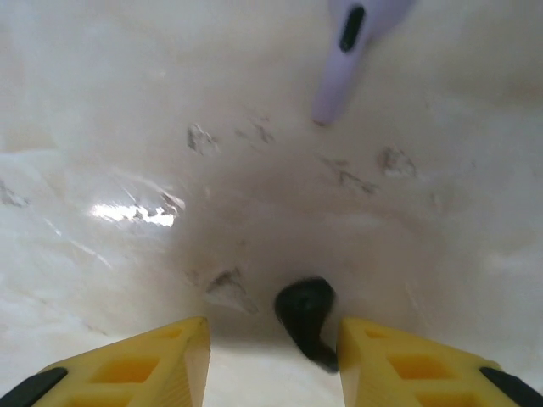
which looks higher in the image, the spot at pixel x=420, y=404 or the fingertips the fingertips
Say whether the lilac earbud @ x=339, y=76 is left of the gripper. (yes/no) no
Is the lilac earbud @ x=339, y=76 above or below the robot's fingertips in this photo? above
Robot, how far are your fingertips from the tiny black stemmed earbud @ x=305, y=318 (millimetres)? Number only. 10
